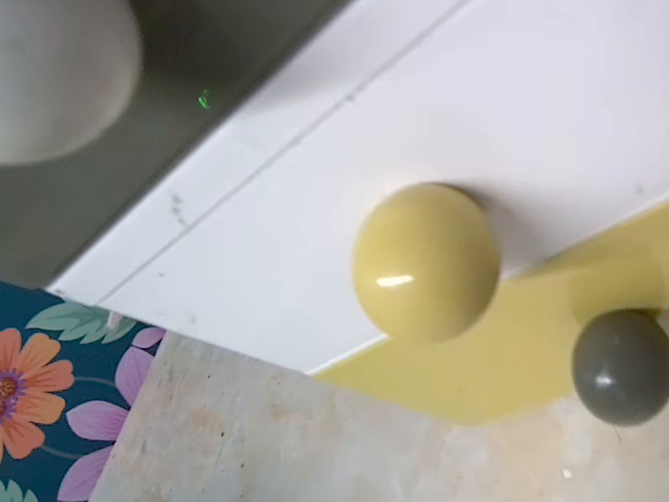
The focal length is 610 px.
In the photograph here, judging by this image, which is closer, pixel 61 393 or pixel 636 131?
pixel 636 131

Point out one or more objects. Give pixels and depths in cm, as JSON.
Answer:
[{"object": "grey knob", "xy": [625, 365], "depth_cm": 14.1}]

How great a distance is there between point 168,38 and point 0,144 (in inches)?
0.96

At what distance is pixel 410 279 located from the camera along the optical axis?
0.113 meters

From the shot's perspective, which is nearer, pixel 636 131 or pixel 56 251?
pixel 636 131

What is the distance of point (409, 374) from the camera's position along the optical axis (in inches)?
7.71

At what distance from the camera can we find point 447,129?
10.5cm

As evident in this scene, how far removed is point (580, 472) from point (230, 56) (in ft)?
0.531

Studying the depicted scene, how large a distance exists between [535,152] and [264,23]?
4.9 centimetres

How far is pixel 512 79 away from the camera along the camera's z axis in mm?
93

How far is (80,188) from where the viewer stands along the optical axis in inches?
5.46

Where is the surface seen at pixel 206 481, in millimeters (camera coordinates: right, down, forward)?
(-67, 126, 418)

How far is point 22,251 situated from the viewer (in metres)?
0.164

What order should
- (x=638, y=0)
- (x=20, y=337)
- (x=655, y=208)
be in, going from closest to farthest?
1. (x=638, y=0)
2. (x=655, y=208)
3. (x=20, y=337)

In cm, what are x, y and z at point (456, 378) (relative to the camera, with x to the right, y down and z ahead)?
(3.9, 3.8, 19.5)

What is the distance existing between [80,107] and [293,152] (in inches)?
1.39

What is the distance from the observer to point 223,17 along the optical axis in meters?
0.095

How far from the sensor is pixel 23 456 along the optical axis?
2.182ft
